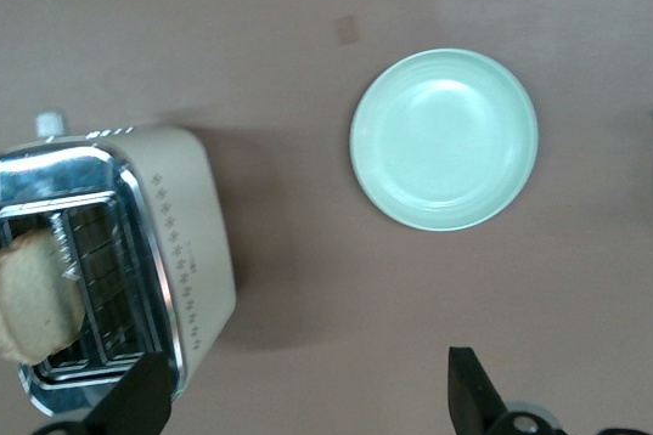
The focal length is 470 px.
Is the bread slice seen at (28, 299) on the left or right of the gripper as seen in the photo?
left

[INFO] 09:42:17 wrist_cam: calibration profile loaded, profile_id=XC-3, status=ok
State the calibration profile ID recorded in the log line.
The calibration profile ID is XC-3.

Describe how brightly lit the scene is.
fairly dim, with soft shadows

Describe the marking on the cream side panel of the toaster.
a line of small dark motifs

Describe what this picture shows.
A toaster with a piece of bread in it sits on a plain surface near a round mint-green plate, with dark gripper parts at the bottom edge.

depth of the bread slice seen at (28, 299)
Measure in inches. Leave out the unit.
14.7

